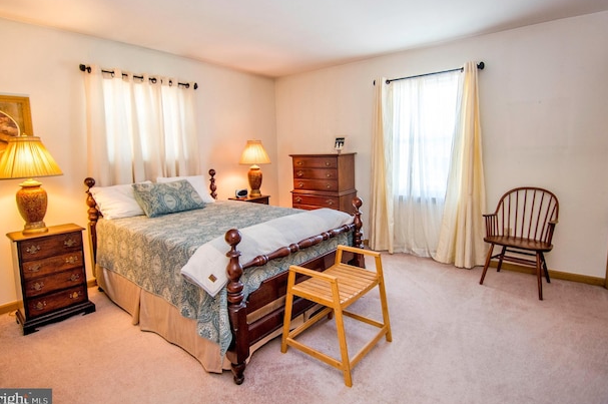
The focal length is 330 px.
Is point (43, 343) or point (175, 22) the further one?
point (175, 22)

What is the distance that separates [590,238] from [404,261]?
1735 mm

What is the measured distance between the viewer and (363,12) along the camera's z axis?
2796mm

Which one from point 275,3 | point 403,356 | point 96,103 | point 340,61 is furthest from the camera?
point 340,61

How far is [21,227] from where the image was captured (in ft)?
9.48

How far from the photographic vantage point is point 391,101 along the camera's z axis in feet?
13.3

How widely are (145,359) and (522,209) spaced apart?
3.59m

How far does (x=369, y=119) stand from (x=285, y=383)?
10.9 feet

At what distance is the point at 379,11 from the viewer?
2.78 metres

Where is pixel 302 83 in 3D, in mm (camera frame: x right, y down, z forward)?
(-15, -1723, 4850)

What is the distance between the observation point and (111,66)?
333cm

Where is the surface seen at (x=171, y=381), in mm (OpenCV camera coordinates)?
(-771, 1045, 1962)

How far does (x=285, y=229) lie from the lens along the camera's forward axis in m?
2.33

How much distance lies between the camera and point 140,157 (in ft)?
11.6

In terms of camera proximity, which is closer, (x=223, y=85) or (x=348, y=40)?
(x=348, y=40)

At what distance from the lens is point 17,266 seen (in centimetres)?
252

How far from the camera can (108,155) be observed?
3.31 metres

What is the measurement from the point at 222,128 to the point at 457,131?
2.88 metres

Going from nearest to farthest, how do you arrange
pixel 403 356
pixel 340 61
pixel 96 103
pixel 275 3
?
pixel 403 356
pixel 275 3
pixel 96 103
pixel 340 61

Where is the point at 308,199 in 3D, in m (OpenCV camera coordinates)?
(0.05, -0.03, 4.44)

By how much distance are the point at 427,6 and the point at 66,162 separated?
11.4 ft

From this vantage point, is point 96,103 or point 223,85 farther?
point 223,85

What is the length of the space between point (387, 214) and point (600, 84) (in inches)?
91.7
